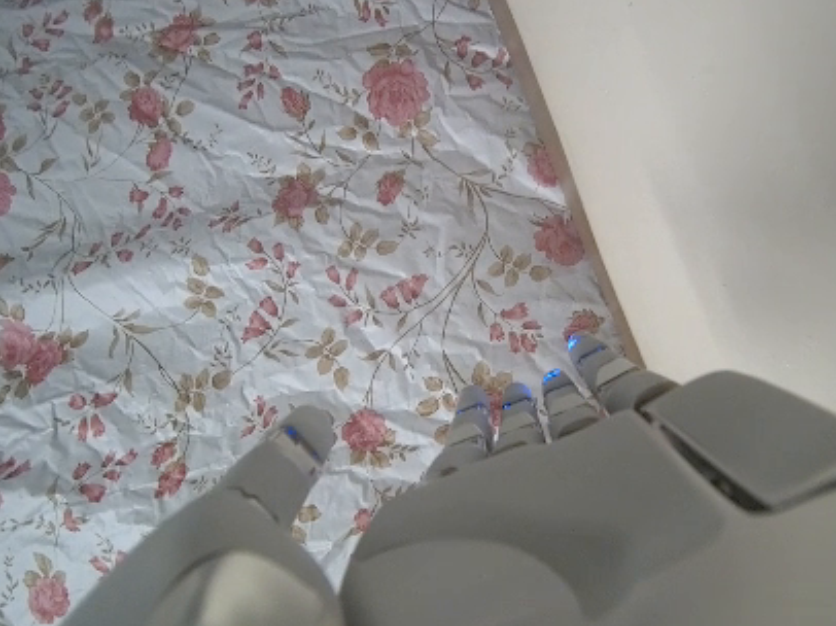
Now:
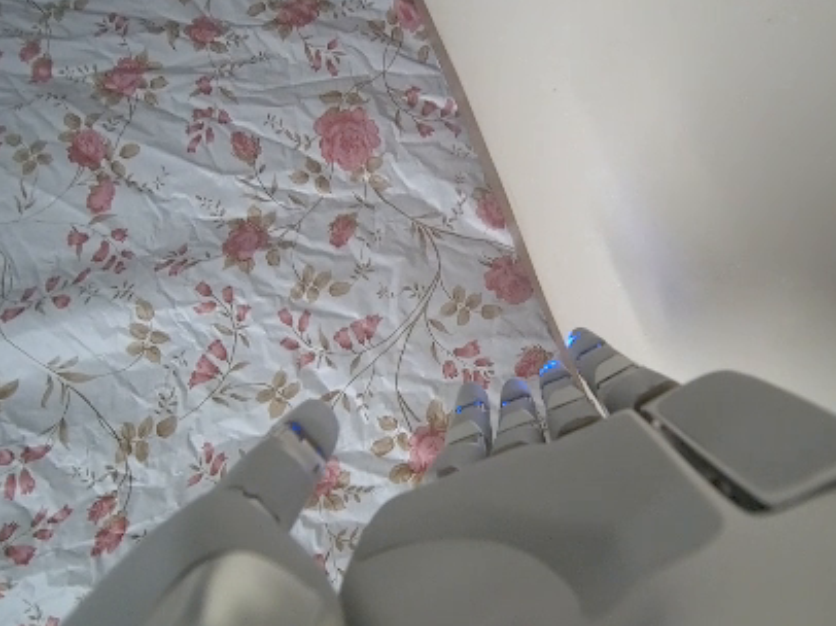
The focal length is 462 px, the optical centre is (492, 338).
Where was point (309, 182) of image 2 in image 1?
[357, 138]
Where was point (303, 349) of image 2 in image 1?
[351, 307]
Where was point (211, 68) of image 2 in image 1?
[261, 23]
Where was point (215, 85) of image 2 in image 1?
[265, 40]
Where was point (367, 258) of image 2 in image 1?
[414, 216]
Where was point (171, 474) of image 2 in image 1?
[226, 425]
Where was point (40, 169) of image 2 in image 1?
[103, 128]
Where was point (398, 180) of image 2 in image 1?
[446, 135]
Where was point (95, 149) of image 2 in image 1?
[153, 107]
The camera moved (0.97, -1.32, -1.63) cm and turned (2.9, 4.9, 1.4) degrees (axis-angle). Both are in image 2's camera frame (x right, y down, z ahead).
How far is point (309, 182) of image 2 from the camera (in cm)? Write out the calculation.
Match in image 1: (357, 138)
Lens distortion: small, but non-square pixels can throw off triangulation
Depth by eye ≈ 59.1 cm
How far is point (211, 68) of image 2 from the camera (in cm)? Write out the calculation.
Match in image 1: (261, 23)
Lens distortion: small, but non-square pixels can throw off triangulation
Depth by eye ≈ 61.5 cm
